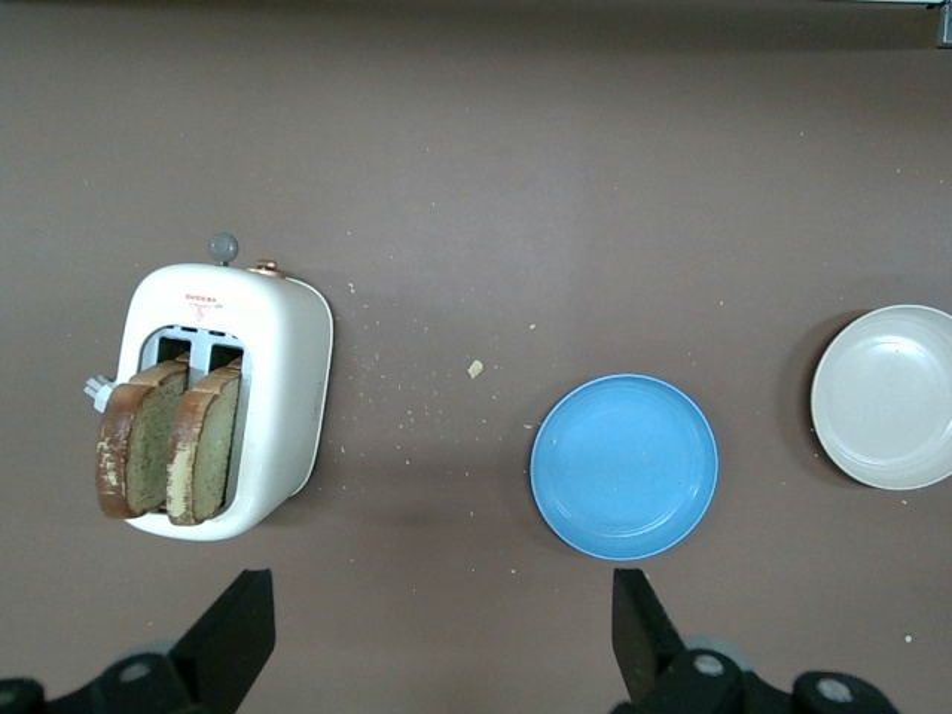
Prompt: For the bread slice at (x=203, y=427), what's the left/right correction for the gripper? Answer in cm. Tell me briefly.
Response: Around 18.1 cm left.

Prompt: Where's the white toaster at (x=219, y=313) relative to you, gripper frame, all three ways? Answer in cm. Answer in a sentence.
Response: The fingertips need to go 19.4 cm left, 7.6 cm up and 29.0 cm forward.

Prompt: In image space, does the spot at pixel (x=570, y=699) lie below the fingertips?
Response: Yes.

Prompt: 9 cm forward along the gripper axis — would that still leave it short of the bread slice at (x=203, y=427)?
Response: Yes.

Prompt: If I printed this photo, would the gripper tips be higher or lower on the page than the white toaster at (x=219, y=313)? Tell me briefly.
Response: In the photo, the gripper tips appear lower than the white toaster at (x=219, y=313).

